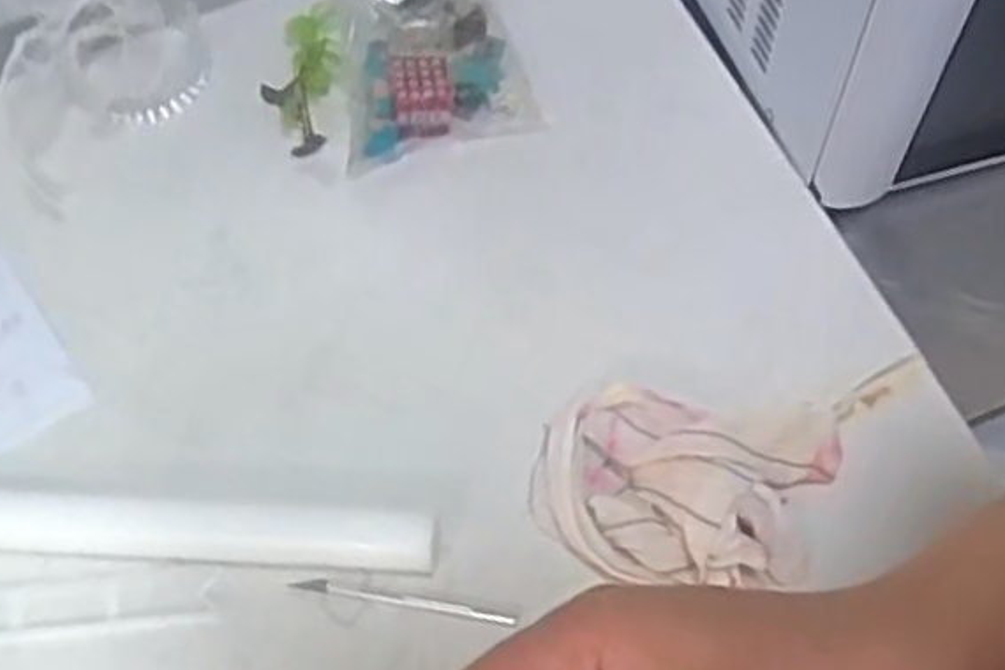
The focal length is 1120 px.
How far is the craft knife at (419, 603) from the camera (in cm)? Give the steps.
Edges: (294, 581), (518, 621)
Actual size across the view ≈ 13.3 cm
Size in pixels = √((518 - 294)² + (621 - 581)²) = 228 px
Distance = focal length · actual size / size in pixels = 1120 · 13.3 / 228 = 65.3 cm
